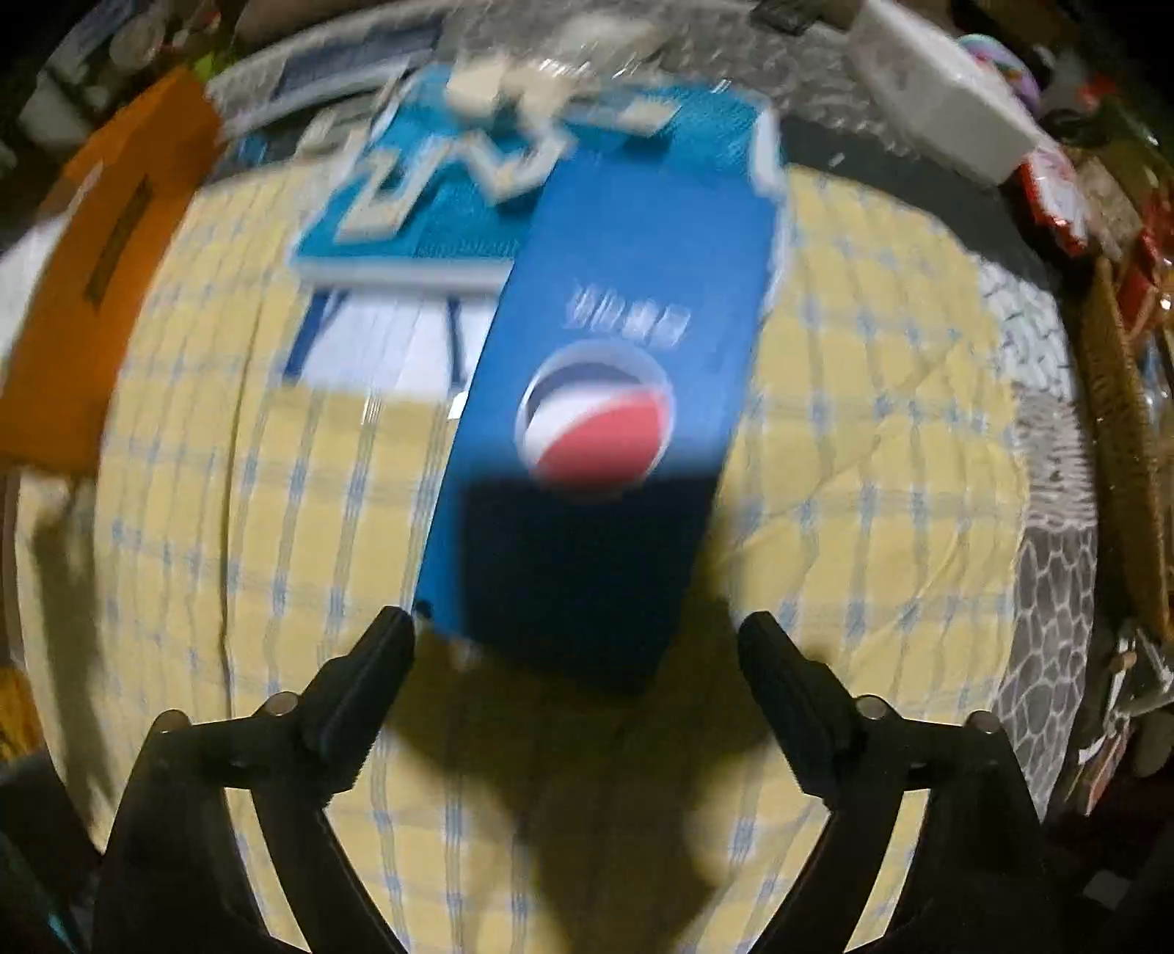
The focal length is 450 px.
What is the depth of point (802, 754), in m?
0.066
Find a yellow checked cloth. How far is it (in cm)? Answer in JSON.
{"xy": [515, 813], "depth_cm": 13.7}
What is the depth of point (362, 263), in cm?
15.6
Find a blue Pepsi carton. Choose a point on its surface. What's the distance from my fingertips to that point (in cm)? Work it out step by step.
Where the fingertips would meet: pixel (579, 612), depth ~ 12.9 cm
Blue Pepsi carton: pixel (596, 425), depth ~ 12.2 cm
Ahead = object depth - fingertip depth = 12.2 - 12.9 = -0.7 cm
Right of the fingertips ~ 0.5 cm
Down from the fingertips ~ -5.3 cm
Straight-line distance = sqrt(ahead**2 + right**2 + down**2) = sqrt((-0.7)**2 + 0.5**2 + (-5.3)**2) = 5.4 cm
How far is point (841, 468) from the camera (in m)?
0.157
